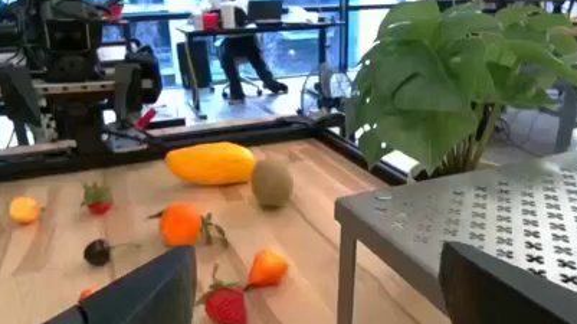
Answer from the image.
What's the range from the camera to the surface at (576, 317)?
about 68 mm
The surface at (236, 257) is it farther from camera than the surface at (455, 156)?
yes
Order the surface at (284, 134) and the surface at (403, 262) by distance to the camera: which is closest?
the surface at (403, 262)
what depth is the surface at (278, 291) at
about 397 mm
